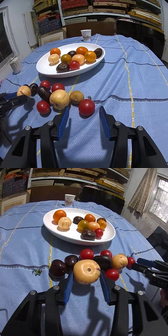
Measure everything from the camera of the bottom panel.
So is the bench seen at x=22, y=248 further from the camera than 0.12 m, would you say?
Yep
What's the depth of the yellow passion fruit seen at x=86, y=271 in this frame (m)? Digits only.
0.108
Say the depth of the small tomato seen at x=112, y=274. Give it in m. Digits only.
0.144
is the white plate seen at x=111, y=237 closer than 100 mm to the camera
Nope
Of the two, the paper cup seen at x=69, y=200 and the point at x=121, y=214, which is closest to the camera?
paper cup seen at x=69, y=200
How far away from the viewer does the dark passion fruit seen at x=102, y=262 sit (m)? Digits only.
0.154
